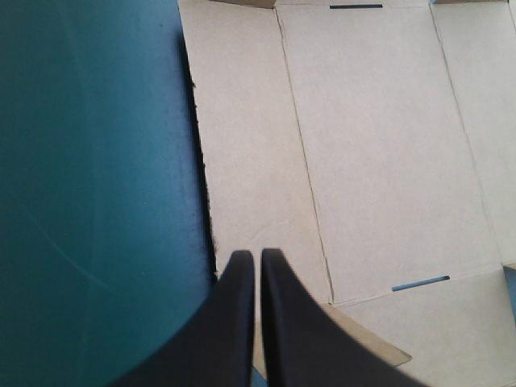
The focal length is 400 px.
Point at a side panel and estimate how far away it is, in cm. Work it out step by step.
Location: (250, 145)
Endpoints: (204, 160), (300, 142)
Apparent size = √((300 - 204)² + (160 - 142)²) = 98 px
Real size ≈ 9.0 cm
Distance = focal length × real size / apparent size = 400 × 9.0 / 98 = 36.7 cm
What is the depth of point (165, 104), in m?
0.342
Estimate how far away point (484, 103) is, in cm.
42.3
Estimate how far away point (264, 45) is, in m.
0.378
